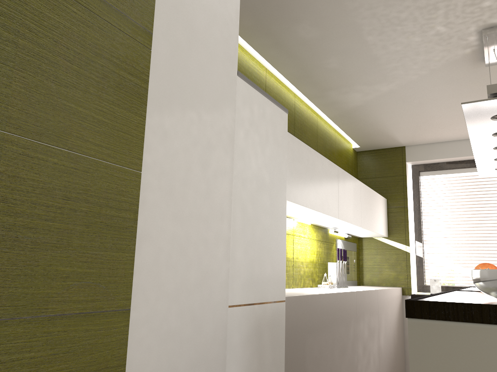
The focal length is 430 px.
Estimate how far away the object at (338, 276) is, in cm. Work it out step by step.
Edge pixels: (340, 261), (340, 287)
Physical size ≈ 23.8 cm
Size in the image = 287 - 261 = 26 px
Depth = focal length · physical size / size in the image = 430 · 23.8 / 26 = 393.6 cm
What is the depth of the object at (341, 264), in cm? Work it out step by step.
Edge pixels: (341, 249), (341, 275)
Physical size ≈ 24.0 cm
Size in the image = 275 - 249 = 26 px
Depth = focal length · physical size / size in the image = 430 · 24.0 / 26 = 396.9 cm
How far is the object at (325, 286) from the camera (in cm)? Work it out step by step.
Edge pixels: (317, 286), (334, 286)
Physical size ≈ 14.6 cm
Size in the image = 334 - 317 = 17 px
Depth = focal length · physical size / size in the image = 430 · 14.6 / 17 = 369.3 cm
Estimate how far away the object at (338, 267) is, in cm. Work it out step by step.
Edge pixels: (338, 248), (338, 285)
Physical size ≈ 33.6 cm
Size in the image = 285 - 248 = 37 px
Depth = focal length · physical size / size in the image = 430 · 33.6 / 37 = 390.5 cm
